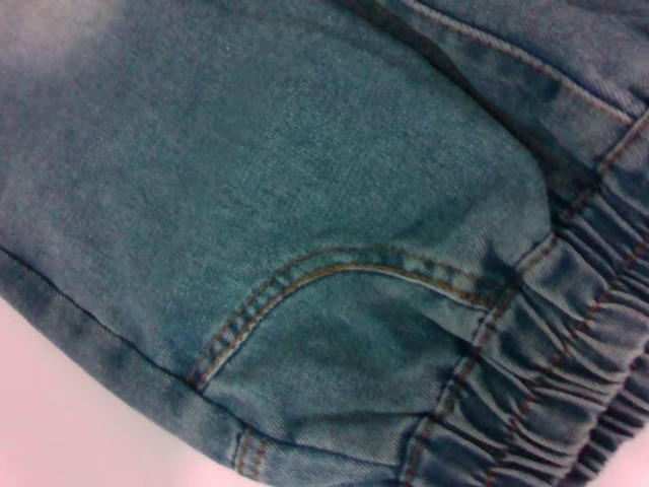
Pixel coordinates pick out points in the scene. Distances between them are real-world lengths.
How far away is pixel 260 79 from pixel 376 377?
120 mm

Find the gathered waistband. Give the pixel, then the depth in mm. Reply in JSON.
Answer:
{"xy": [568, 386], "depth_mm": 193}

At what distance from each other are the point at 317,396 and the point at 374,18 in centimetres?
13.8

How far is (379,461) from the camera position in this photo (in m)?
0.208

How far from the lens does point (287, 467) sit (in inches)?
8.55

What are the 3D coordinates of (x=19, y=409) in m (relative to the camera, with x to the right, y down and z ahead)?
(-0.126, 0.067, 0.251)

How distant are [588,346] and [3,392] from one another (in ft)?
0.736

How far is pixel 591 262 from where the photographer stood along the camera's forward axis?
0.649 ft

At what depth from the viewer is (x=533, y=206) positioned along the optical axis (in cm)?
20.4

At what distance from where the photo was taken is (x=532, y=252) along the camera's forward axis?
0.660ft

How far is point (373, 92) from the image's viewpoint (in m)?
0.223

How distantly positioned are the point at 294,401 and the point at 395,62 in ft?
0.416

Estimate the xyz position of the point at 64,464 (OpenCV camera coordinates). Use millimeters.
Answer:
(-105, 86, 243)

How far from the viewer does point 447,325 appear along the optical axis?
21.0 centimetres

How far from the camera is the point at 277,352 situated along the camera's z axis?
0.738ft
